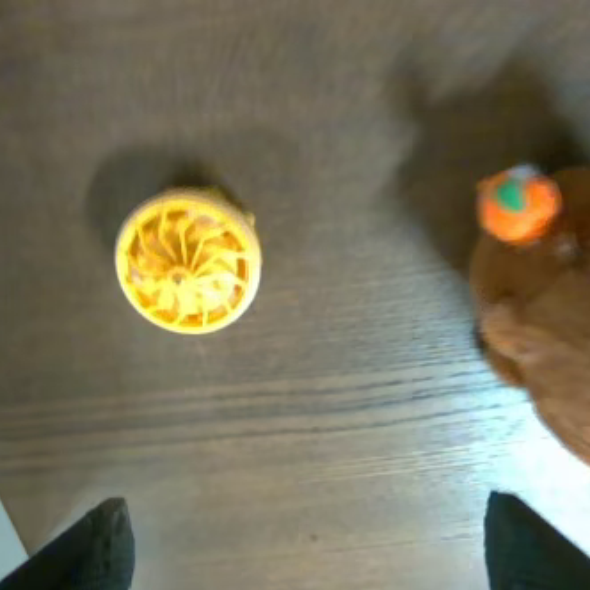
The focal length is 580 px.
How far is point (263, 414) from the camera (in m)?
0.26
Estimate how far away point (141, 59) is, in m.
0.20
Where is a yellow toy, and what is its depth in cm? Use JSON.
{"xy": [189, 256], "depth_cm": 19.9}
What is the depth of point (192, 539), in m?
0.29
